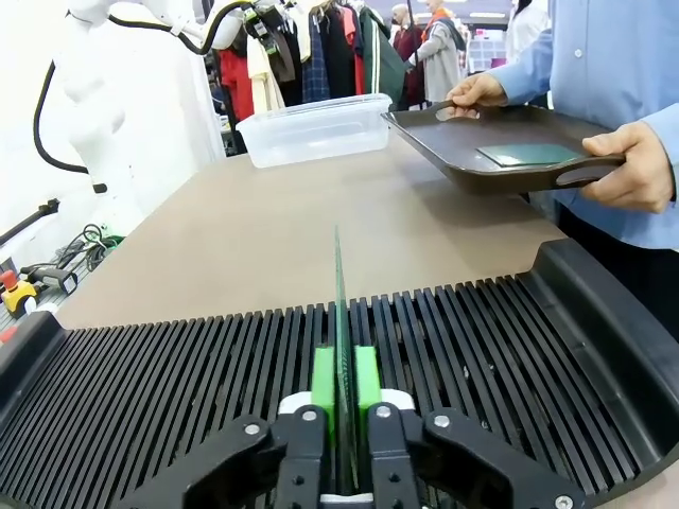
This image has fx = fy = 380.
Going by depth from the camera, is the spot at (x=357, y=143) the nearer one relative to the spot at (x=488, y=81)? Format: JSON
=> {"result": false}
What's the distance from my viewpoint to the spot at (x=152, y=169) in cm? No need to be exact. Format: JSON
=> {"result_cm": 187}
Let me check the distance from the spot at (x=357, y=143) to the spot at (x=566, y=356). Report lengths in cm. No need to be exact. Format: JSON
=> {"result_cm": 65}
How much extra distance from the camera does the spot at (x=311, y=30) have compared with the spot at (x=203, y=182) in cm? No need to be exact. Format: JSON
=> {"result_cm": 86}
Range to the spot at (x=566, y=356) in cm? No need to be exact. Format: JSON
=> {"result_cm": 20}
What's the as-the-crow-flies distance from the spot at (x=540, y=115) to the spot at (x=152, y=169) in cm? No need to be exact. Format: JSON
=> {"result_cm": 191}
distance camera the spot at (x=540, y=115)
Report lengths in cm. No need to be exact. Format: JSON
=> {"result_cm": 57}
